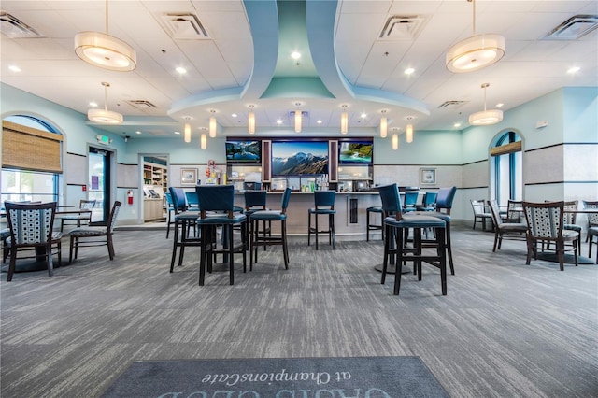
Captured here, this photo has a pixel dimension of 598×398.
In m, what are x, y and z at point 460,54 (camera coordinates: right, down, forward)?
(2.08, -1.86, 3.36)

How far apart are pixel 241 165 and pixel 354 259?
275 inches

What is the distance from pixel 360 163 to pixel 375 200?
4.36 metres

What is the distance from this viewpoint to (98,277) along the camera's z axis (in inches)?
128

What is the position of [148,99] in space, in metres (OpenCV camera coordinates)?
(-3.92, -2.58, 6.75)

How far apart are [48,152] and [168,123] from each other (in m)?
3.02

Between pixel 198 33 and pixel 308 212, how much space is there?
138 inches

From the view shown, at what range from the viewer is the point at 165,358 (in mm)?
1538

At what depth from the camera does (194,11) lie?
354 cm

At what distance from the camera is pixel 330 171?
9695 millimetres

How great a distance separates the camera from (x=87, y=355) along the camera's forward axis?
158 centimetres

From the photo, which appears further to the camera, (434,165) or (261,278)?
(434,165)

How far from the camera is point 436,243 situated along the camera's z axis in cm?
288

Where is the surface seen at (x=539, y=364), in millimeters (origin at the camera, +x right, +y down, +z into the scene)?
(1371, 945, 1481)

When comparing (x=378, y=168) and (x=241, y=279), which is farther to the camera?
(x=378, y=168)

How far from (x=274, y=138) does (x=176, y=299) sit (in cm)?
790

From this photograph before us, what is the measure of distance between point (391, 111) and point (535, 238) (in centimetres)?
433

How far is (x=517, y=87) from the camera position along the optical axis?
5.98m

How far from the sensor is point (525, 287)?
2.81 metres

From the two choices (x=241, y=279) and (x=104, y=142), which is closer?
(x=241, y=279)

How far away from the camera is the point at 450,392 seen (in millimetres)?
1267

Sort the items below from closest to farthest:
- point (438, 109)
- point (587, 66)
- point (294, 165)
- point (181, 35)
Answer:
1. point (181, 35)
2. point (587, 66)
3. point (438, 109)
4. point (294, 165)

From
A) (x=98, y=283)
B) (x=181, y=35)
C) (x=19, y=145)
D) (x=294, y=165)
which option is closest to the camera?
(x=98, y=283)
